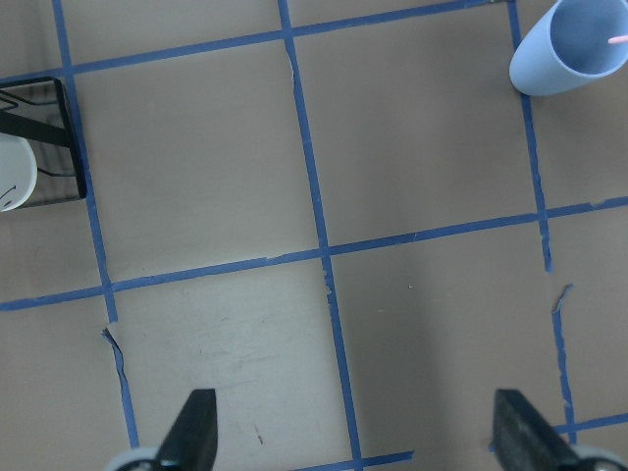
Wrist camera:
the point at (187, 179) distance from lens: 48.3cm
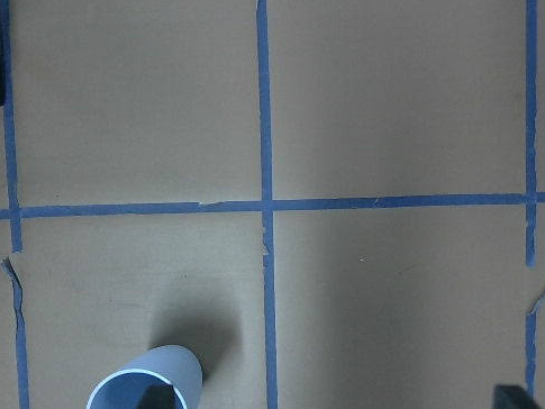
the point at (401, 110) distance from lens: 46.1cm
